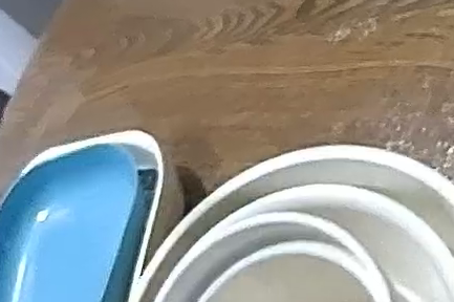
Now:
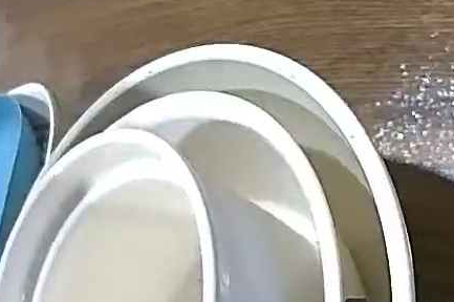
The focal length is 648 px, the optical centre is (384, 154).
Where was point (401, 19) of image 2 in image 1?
out of view
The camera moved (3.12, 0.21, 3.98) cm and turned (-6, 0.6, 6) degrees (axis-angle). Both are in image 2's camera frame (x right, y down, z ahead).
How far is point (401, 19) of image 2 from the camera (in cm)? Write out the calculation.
Match in image 1: out of view, so can't triangulate
Estimated depth ≈ 20.8 cm
